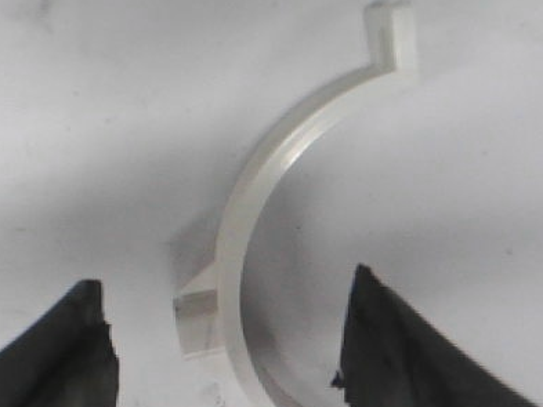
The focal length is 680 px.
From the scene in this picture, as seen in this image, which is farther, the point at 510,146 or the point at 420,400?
the point at 510,146

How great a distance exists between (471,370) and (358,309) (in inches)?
1.27

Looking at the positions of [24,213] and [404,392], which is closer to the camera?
[404,392]

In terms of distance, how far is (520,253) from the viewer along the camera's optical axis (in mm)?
203

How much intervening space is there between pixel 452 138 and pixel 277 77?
5.3 centimetres

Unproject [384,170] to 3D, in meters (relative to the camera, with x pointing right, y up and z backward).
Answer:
(0.032, 0.009, -0.192)

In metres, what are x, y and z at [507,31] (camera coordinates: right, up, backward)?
(0.064, 0.047, -0.187)

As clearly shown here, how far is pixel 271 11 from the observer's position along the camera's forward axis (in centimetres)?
17.7

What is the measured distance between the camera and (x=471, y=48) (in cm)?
18.7

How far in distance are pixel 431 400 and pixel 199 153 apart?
0.363 ft

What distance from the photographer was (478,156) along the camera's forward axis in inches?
7.66

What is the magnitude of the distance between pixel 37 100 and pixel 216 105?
47 millimetres

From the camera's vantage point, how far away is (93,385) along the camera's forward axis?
10.6 cm

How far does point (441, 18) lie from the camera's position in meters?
0.183

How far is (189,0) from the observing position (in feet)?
0.568

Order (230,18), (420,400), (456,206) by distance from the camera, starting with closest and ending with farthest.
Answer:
(420,400) → (230,18) → (456,206)

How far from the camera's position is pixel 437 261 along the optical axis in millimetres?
200

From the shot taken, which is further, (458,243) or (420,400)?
(458,243)

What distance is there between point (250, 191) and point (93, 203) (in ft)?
0.143

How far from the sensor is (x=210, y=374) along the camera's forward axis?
199mm

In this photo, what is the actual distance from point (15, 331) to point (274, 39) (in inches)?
4.24

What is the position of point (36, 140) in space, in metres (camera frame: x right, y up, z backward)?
(-0.062, 0.017, -0.176)

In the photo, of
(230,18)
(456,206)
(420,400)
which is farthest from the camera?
(456,206)
